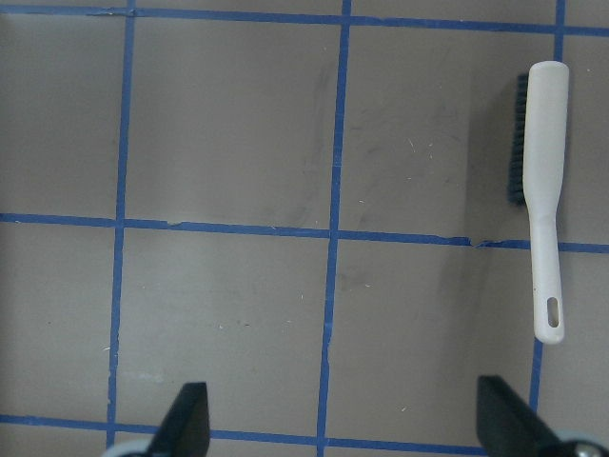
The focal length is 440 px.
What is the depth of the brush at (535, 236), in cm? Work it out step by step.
Real span ≈ 26.4 cm
Opposite edges: (534, 334), (539, 63)
Apparent span = sqrt((539 - 534)^2 + (334 - 63)^2) = 271 px
Distance = focal length * real span / apparent span = 440 * 26.4 / 271 = 42.9 cm
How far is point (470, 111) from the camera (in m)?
0.487
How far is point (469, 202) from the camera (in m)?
0.491
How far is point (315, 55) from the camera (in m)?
0.490
